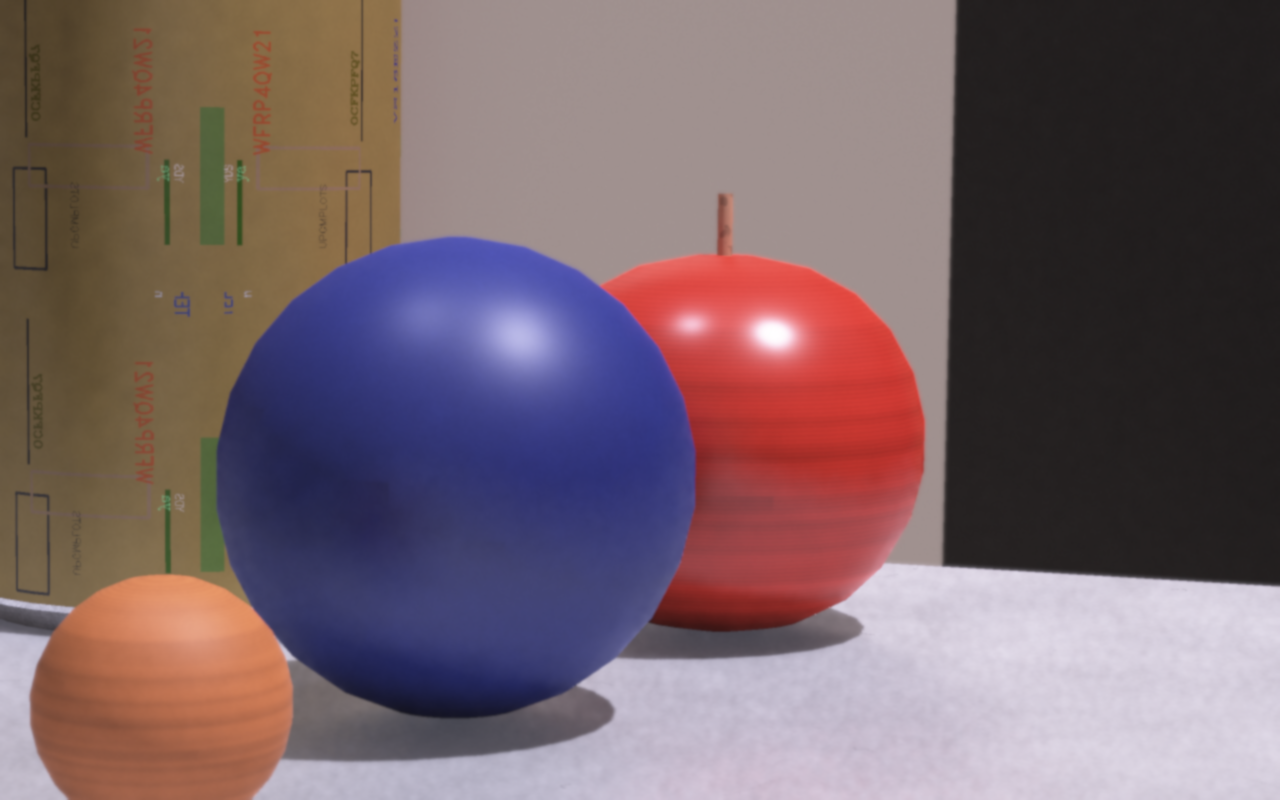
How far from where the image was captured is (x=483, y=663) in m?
0.37

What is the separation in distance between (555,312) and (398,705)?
5.8 cm

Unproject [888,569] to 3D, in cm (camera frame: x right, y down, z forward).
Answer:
(4.7, 3.2, 52.6)

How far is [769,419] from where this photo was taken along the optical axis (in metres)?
0.43

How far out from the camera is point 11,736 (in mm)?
373

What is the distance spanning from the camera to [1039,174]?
5583 millimetres

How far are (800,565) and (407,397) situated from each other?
9.9cm

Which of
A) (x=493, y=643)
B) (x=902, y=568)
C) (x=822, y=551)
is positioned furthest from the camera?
(x=902, y=568)

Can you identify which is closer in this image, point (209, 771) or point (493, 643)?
point (209, 771)

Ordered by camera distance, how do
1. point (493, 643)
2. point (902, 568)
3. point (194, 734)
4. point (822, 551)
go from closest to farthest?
1. point (194, 734)
2. point (493, 643)
3. point (822, 551)
4. point (902, 568)

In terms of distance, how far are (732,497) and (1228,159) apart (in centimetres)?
478.0

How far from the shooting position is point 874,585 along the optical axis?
1.663ft

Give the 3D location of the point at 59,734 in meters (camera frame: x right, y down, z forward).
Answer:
(-0.065, 0.037, 0.311)

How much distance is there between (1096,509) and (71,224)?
511.5 centimetres

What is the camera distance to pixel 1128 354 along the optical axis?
5.35 metres

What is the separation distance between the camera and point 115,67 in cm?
43.4

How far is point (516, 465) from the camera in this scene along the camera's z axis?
1.170ft

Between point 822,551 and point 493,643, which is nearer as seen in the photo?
point 493,643

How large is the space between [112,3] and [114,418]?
0.07m

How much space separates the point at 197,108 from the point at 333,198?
2.7cm

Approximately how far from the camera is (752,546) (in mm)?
430

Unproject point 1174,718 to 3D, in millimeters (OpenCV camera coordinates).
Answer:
(76, 45, 395)

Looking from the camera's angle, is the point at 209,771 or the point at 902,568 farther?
the point at 902,568
